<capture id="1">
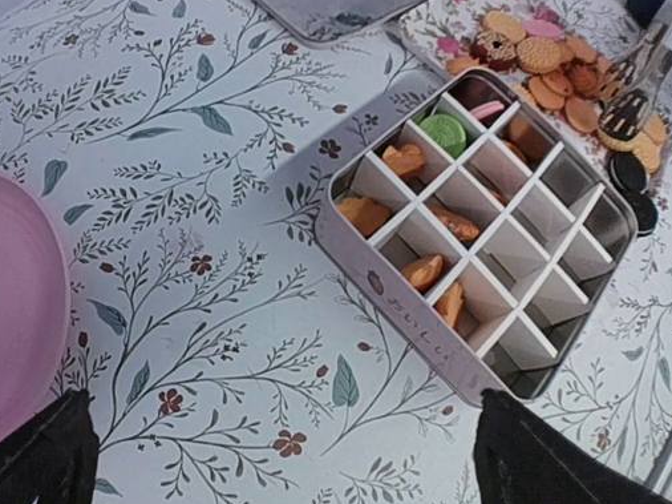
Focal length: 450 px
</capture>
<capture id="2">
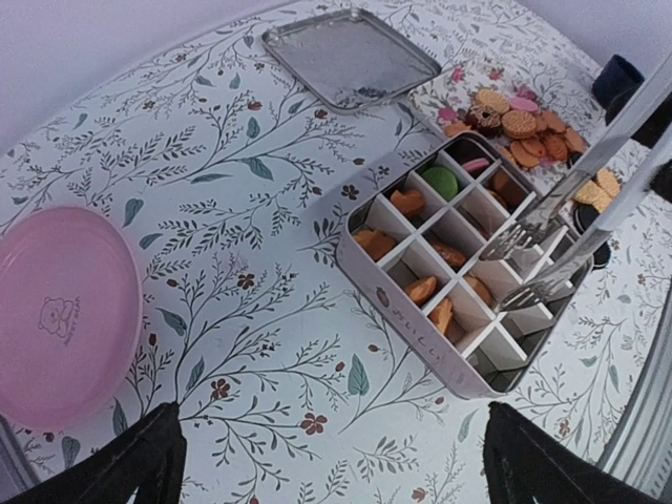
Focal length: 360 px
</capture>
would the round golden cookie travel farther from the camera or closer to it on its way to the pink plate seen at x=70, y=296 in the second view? closer
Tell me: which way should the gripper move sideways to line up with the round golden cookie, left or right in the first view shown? right
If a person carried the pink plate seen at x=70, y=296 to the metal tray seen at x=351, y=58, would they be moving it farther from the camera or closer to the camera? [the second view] farther
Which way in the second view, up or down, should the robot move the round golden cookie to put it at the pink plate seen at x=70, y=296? down
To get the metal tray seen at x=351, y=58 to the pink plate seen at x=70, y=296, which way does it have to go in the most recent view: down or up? down
